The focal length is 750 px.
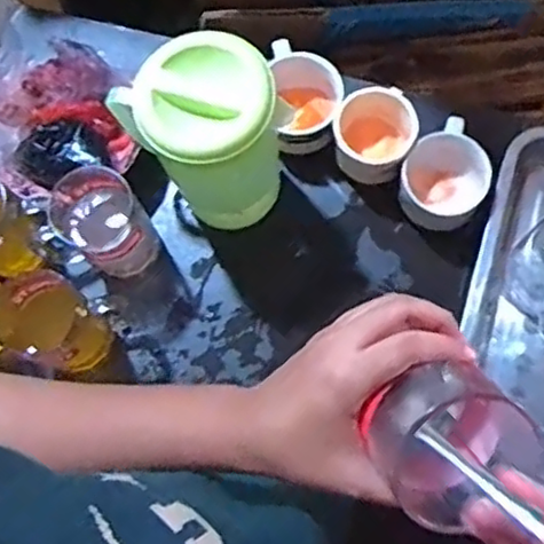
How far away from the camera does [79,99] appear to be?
2.557ft

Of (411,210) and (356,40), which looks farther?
(356,40)

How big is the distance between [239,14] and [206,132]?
0.299 meters

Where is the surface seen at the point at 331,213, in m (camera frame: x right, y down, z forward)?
(0.060, -0.059, 0.755)

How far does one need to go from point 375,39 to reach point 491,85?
169 millimetres

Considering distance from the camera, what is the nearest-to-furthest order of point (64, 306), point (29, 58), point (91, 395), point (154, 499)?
point (154, 499)
point (91, 395)
point (64, 306)
point (29, 58)

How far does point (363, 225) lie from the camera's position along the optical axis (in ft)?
2.470

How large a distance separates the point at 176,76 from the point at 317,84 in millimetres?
225

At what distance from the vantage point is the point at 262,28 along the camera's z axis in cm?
82.3

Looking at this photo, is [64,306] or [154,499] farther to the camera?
[64,306]

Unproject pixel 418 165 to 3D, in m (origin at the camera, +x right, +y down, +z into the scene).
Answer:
(0.148, -0.107, 0.747)

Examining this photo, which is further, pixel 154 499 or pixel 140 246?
pixel 140 246

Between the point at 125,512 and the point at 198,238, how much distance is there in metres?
0.475

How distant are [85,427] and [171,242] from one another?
349 mm

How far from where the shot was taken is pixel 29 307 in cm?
66.1

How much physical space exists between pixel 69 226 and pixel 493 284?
0.406m

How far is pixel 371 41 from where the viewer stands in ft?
2.863

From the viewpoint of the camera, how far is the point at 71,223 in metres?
0.683

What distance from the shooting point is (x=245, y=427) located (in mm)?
427

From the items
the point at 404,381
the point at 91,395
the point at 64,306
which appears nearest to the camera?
the point at 404,381

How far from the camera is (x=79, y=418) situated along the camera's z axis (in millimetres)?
440

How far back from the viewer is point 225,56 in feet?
1.889

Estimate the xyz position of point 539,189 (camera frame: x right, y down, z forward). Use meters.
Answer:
(0.271, -0.083, 0.748)
